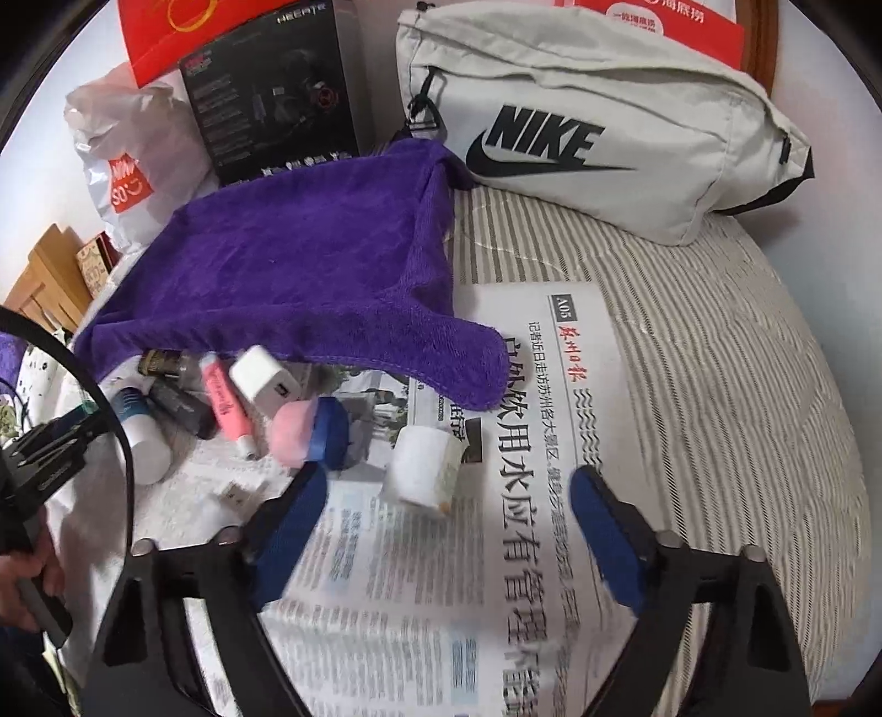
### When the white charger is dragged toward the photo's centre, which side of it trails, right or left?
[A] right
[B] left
[B] left

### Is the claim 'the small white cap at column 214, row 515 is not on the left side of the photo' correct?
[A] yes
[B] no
[B] no

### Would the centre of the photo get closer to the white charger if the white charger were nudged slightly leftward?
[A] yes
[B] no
[B] no

